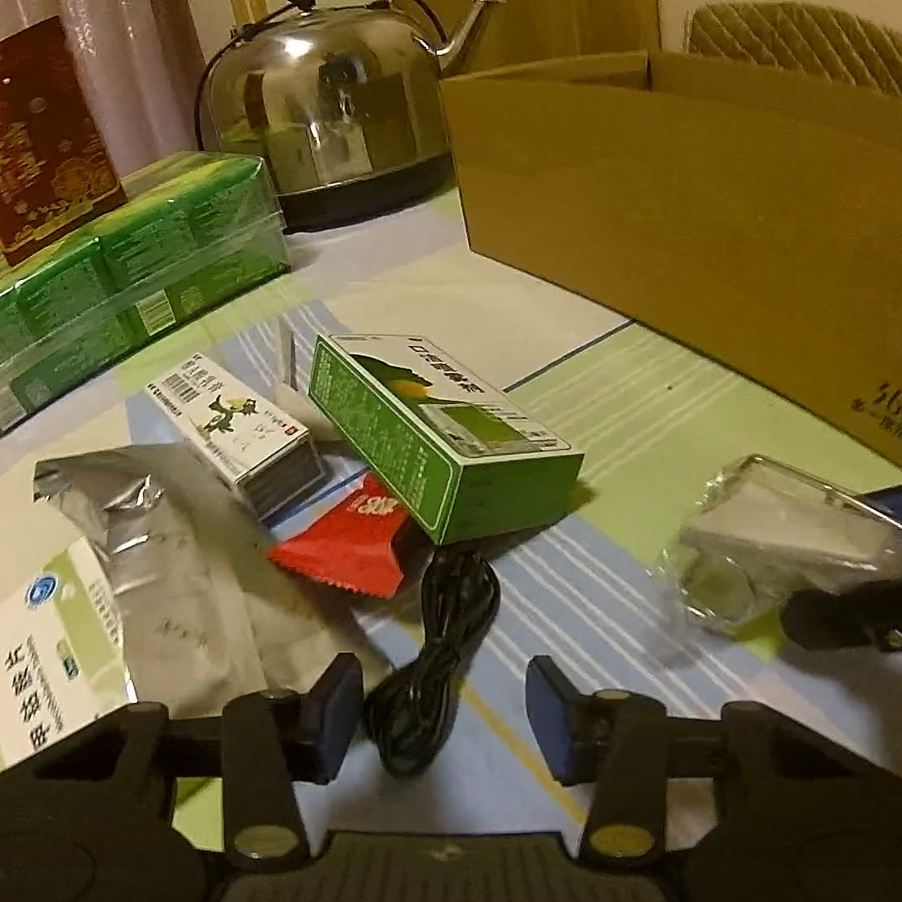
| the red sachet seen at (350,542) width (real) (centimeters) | 3.8 |
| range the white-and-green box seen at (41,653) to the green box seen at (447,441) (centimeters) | 16.9 |
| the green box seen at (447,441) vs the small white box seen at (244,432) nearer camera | green box |
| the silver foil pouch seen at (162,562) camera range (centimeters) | 16.7 |
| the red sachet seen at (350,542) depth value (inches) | 7.9 |
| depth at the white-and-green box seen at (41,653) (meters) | 0.188 |
